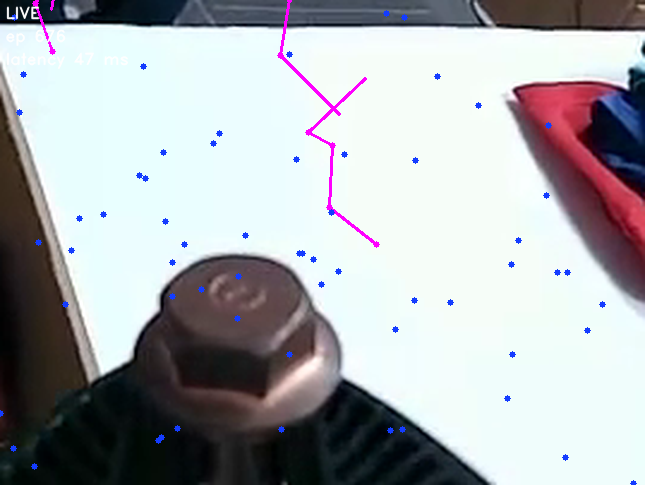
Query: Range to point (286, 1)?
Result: It's roughly 2.004 metres from the lens.
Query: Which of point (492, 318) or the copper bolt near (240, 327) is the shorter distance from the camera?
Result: The copper bolt near (240, 327) is in front.
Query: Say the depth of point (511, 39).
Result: 0.595 metres from the camera.
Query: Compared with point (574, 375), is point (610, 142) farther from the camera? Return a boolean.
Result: True
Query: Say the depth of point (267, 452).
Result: Somewhere near 0.125 metres.
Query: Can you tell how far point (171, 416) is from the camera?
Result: Around 0.119 metres.
